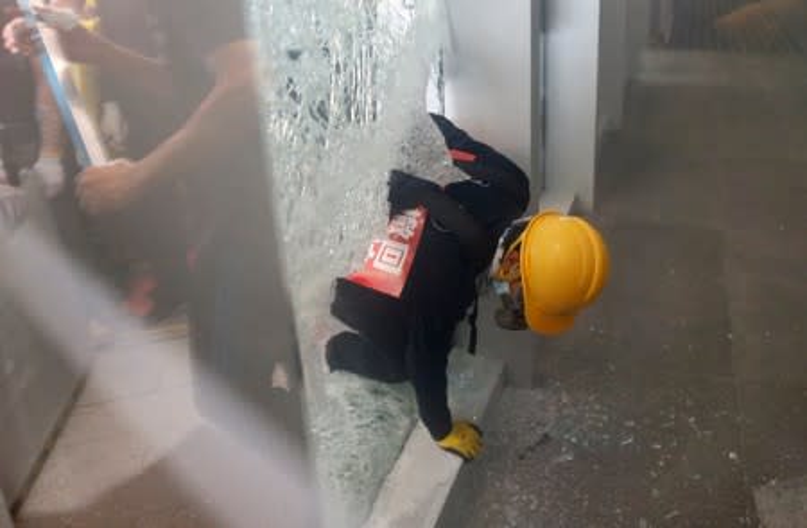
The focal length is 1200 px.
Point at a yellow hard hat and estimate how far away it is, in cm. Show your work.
Position in the image: (560, 270)
Edge pixels: (549, 334), (569, 216)
Size in pixels = √((569 - 549)² + (334 - 216)²) = 120 px
Real size ≈ 26.0 cm
Distance = focal length × real size / size in pixels = 1200 × 26.0 / 120 = 260.0 cm
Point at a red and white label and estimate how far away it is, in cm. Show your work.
Position in the image: (393, 254)
Edge pixels: (372, 288), (422, 207)
Size in pixels = √((422 - 372)² + (288 - 207)²) = 95 px
Real size ≈ 20.1 cm
Distance = focal length × real size / size in pixels = 1200 × 20.1 / 95 = 253.9 cm
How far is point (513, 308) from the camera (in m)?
2.703
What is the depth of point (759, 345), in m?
3.281
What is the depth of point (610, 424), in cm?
299.9
